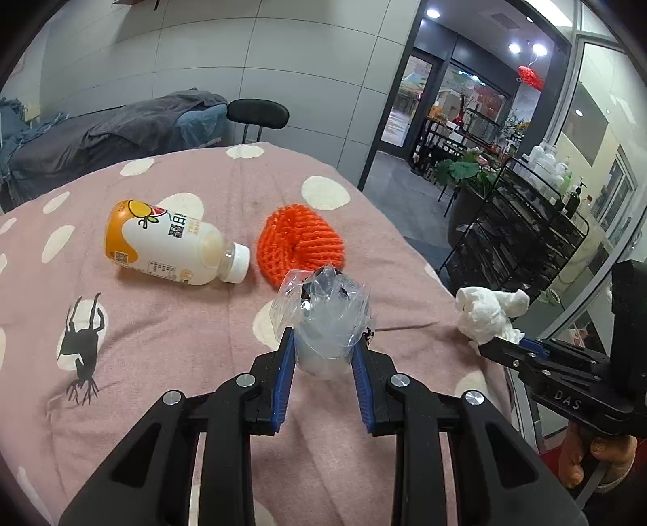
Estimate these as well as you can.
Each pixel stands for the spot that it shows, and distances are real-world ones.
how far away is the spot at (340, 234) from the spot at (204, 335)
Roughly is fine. I'd say 18 centimetres.
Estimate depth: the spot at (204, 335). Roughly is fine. I'd say 18 centimetres.
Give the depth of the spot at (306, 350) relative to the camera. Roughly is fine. Looks like 11 centimetres.
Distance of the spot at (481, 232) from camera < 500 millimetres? nope
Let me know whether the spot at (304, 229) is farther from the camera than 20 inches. nope
